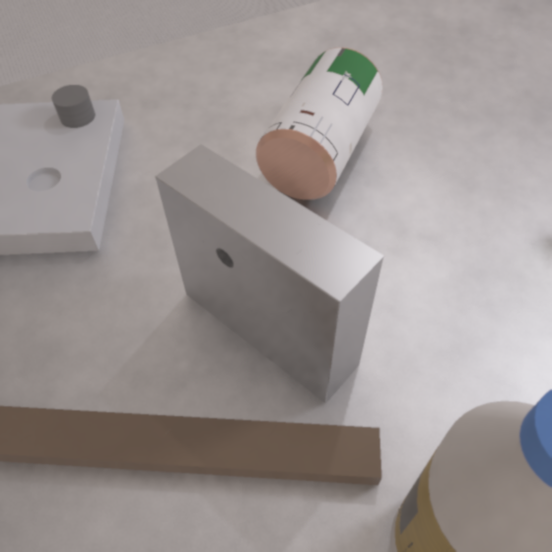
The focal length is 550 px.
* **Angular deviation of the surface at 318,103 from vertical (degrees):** 84°
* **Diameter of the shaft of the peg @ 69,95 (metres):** 0.030 metres
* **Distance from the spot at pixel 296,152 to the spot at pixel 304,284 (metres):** 0.168 metres
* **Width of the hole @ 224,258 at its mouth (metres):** 0.014 metres
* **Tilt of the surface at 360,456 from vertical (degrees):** 90°
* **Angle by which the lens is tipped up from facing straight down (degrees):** 37°
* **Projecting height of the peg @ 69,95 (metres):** 0.022 metres
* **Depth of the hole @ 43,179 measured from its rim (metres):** 0.005 metres
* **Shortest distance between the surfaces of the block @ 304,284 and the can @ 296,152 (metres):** 0.080 metres
